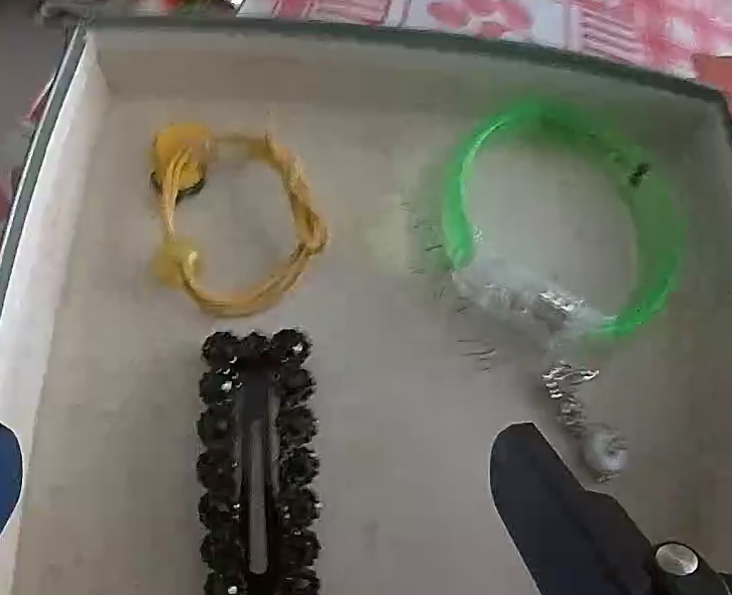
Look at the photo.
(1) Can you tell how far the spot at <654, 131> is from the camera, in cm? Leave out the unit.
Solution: 19.2
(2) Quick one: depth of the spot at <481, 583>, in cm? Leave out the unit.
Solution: 15.1
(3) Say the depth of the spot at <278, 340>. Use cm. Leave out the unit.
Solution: 15.9
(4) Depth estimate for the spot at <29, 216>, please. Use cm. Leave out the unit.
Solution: 14.1
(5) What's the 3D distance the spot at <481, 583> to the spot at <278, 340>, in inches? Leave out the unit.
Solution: 3.3
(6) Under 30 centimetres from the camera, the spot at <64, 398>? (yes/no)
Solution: yes
